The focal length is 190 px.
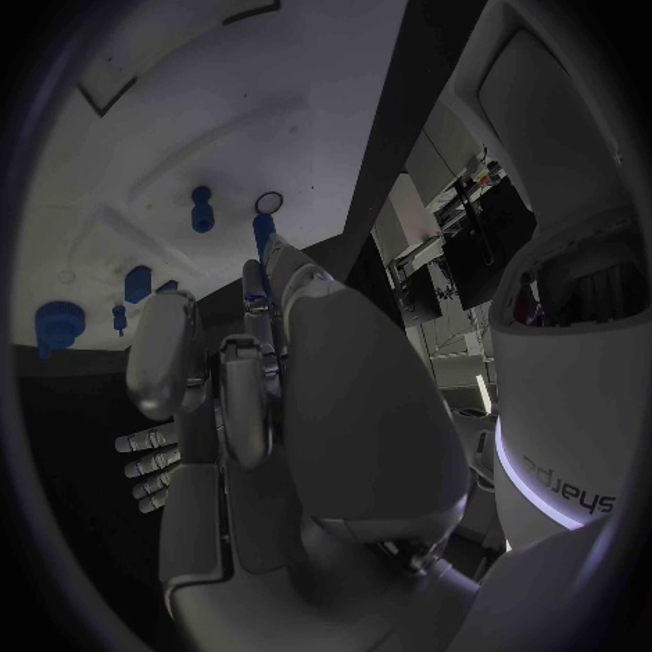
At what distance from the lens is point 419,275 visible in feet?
4.453

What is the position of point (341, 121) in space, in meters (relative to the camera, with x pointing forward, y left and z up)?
(0.093, -0.011, 0.106)

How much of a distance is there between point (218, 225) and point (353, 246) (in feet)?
0.777

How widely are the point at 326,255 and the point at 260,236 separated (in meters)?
0.174

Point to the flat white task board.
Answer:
[185,118]

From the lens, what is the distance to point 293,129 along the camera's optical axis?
8.2cm

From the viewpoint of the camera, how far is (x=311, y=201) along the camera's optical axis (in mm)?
152

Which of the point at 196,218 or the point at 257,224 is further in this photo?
the point at 257,224

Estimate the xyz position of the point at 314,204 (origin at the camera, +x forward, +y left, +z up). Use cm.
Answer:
(16.2, 1.1, 9.2)

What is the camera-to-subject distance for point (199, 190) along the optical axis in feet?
0.274

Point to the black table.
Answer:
(75, 411)

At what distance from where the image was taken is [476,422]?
0.314 metres

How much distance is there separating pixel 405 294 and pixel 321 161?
155.3cm

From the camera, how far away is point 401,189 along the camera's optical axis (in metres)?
1.227

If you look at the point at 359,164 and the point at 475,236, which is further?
the point at 475,236

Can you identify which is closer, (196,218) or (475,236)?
(196,218)

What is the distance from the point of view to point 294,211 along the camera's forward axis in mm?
153

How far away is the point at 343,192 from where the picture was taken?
6.46 inches

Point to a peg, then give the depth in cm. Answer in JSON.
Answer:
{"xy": [201, 204], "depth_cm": 8.4}

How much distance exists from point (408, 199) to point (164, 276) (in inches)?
61.38
